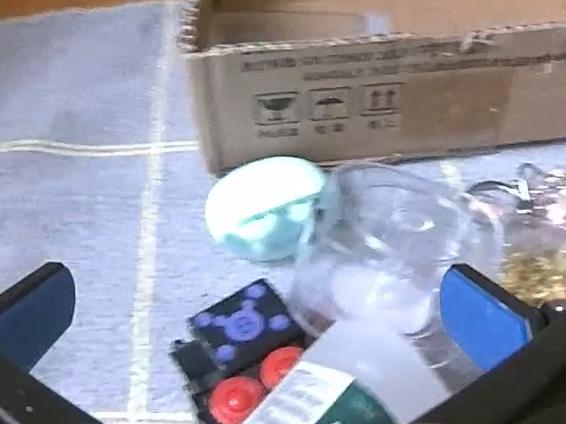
I need to know which of the open-topped cardboard box and the pale checked bedspread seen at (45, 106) is farther from the camera.
=> That would be the pale checked bedspread.
Grasp planning: width of the mint round toy (centimeters)?
=> Something like 5.0 cm.
Let me know the depth of the mint round toy. [centimeters]
=> I'd say 25.7 cm.
